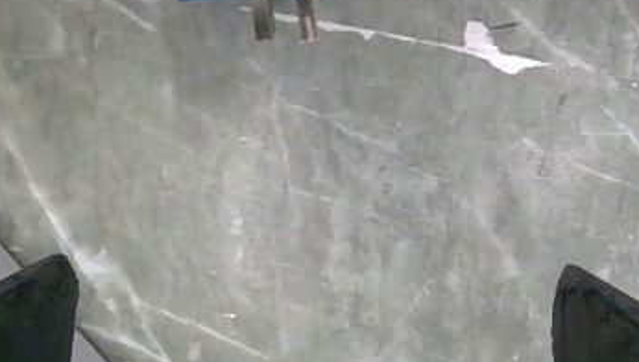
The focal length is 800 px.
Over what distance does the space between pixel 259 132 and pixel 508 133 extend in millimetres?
98

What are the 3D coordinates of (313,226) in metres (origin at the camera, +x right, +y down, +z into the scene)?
(-0.002, 0.018, 0.323)

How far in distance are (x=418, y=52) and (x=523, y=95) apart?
0.146ft

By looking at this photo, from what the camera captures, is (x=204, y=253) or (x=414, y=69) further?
(x=204, y=253)

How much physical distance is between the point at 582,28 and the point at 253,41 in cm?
12.5

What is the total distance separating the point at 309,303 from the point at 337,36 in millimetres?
111

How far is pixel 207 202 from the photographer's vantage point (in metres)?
0.320

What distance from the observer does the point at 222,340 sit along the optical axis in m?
0.339

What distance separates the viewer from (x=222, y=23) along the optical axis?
30.0 cm

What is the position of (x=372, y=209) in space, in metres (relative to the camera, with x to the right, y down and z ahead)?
(0.021, 0.011, 0.321)

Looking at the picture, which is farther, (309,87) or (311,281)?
(311,281)

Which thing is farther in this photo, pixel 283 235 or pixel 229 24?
pixel 283 235

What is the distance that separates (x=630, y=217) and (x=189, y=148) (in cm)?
18.0

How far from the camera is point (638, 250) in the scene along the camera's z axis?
1.068ft

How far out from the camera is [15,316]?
121 mm

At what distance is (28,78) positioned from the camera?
306mm

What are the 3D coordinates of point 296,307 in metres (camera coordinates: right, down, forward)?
(-0.009, 0.053, 0.334)

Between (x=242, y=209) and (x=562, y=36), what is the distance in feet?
0.463

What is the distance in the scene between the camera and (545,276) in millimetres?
329

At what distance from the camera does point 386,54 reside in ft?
0.993

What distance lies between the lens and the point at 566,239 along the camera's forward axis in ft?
1.064
